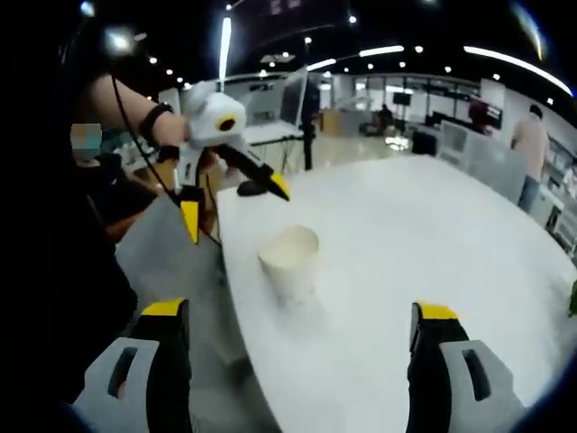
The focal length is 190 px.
Which object lies further away from the lens, the surface at (176, 241) or the surface at (363, 266)? Answer in JSON.
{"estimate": "surface at (363, 266)"}
Which object lies further away from the lens, the surface at (255, 375) or the surface at (145, 242)? Answer in JSON.
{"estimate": "surface at (145, 242)"}
Which object lies further away from the lens, the surface at (209, 279) or the surface at (325, 59)? Answer in JSON.
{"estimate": "surface at (325, 59)"}
What's the distance between the surface at (145, 242) and the surface at (336, 262)? (in cm) Answer in JSON.
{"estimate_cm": 31.8}
Range to the surface at (336, 262)? (in cm) Answer in JSON.
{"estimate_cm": 33.3}
What is the Euclidean distance between the surface at (209, 279) and the surface at (176, 241)? (in cm) Answer in JSON.
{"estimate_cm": 8.8}
